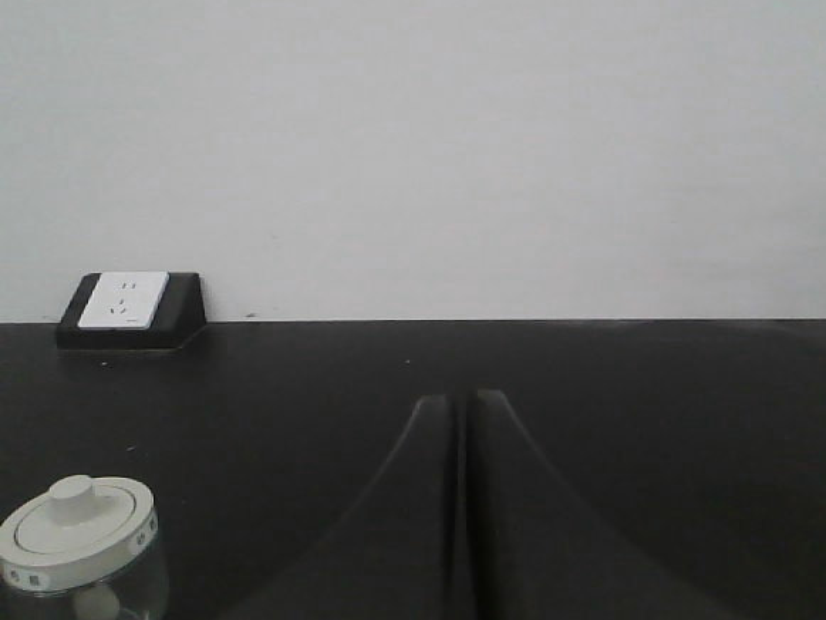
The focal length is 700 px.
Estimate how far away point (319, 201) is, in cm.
86.4
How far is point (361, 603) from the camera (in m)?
0.06
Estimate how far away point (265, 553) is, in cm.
49.0
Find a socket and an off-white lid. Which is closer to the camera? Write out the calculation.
Socket: at (124, 299), depth ≈ 85.9 cm
Off-white lid: at (80, 532), depth ≈ 38.9 cm
Comparison: 38.9 < 85.9
Answer: off-white lid
